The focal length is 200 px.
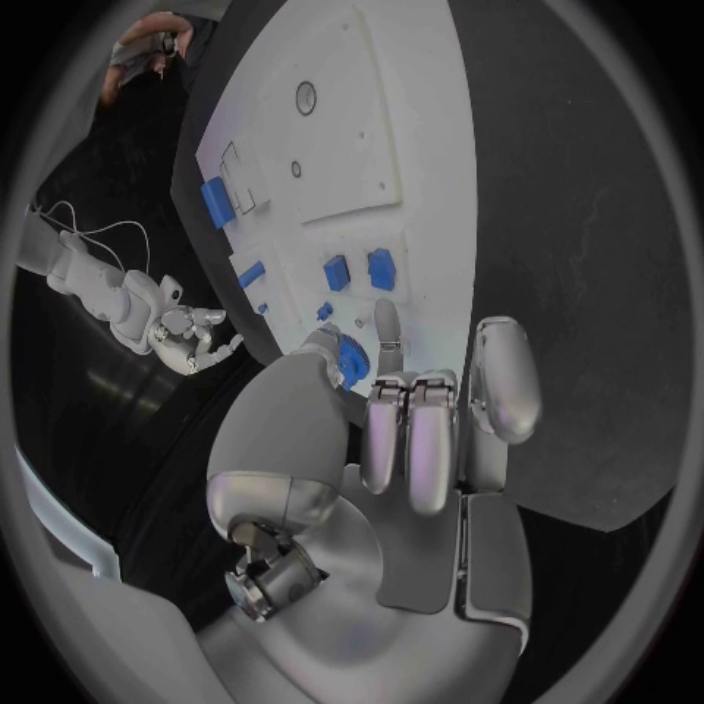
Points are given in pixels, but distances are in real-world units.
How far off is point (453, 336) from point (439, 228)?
0.075 m

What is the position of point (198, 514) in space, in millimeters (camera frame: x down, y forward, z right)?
(671, 723, -817)

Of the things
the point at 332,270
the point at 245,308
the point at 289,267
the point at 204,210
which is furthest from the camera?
the point at 245,308

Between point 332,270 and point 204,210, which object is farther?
point 204,210

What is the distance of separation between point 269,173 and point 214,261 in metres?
0.300

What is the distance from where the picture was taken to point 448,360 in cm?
17.6

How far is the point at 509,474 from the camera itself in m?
0.218

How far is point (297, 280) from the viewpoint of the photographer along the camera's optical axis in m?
0.240

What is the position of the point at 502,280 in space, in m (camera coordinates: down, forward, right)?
(-0.040, 0.112, 0.101)

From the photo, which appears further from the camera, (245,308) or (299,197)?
(245,308)

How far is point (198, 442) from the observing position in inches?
32.53

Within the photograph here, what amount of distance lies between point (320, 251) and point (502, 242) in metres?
0.152

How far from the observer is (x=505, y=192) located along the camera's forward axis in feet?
0.269

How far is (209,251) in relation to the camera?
35.2 cm

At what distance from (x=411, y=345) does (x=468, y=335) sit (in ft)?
0.196

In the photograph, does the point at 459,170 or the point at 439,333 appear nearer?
the point at 459,170

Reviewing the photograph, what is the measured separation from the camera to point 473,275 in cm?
12.0

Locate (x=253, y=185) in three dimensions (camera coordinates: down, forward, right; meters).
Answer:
(-0.141, 0.165, -0.107)

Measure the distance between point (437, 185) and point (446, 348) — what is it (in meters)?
0.110

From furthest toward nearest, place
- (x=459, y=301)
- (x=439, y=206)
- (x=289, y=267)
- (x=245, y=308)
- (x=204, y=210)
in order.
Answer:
(x=245, y=308), (x=204, y=210), (x=289, y=267), (x=459, y=301), (x=439, y=206)

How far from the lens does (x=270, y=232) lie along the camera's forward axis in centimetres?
21.6

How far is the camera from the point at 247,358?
39.42 inches

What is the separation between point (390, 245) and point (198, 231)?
1.458 ft
